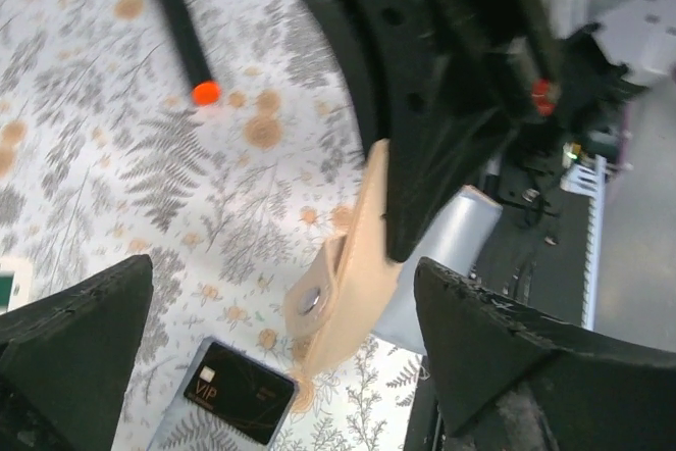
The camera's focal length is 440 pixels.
**Question:** Quick check: fingertips to the thin black credit card, along the approach axis, how far?
**Answer:** About 0.046 metres

**Question:** Tell me the sideways distance I'd have to cover to line up with the thin black credit card.
**Answer:** 0.041 metres to the left

